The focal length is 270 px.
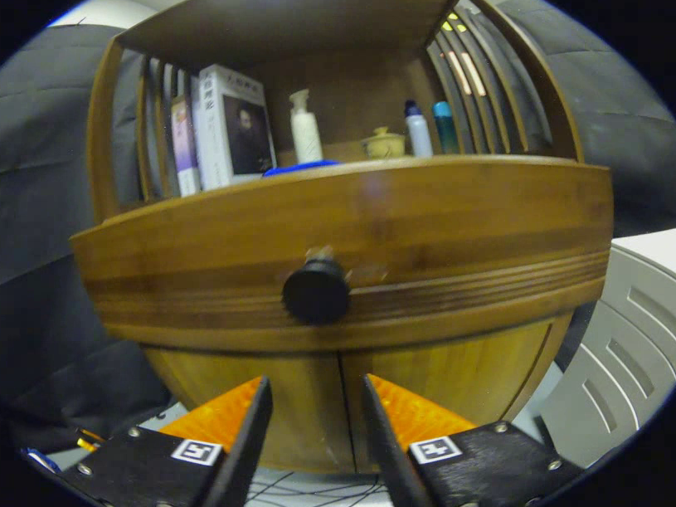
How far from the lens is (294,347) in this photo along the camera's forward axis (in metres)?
0.249

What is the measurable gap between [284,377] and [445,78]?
0.691m

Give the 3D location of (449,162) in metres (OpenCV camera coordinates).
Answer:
(0.088, -0.082, 0.191)

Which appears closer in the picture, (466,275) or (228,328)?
(466,275)

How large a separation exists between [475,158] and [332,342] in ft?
0.742

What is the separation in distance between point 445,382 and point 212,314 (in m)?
0.267

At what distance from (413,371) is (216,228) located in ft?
0.831

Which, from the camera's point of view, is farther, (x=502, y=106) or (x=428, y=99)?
(x=428, y=99)

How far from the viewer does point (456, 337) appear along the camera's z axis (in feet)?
0.775

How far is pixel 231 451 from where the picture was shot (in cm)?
6.2

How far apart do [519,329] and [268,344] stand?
0.862ft

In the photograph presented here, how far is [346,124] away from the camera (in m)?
0.533

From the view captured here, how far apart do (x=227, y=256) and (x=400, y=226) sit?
15.1 cm

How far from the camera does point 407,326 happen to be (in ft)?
0.764

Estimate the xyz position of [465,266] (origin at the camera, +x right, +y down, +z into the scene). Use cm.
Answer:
(10.9, 1.2, 21.4)

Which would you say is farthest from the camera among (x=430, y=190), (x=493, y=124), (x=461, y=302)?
(x=493, y=124)

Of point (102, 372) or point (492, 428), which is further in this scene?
point (102, 372)

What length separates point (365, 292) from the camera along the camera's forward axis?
22.7cm

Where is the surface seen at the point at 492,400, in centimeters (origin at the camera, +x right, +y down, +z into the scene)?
(21.0, 21.5, 26.4)

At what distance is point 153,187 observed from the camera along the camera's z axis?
34.8 cm

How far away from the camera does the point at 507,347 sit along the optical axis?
23.7cm

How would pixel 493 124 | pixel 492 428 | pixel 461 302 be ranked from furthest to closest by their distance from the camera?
pixel 493 124
pixel 461 302
pixel 492 428

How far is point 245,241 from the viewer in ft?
0.733
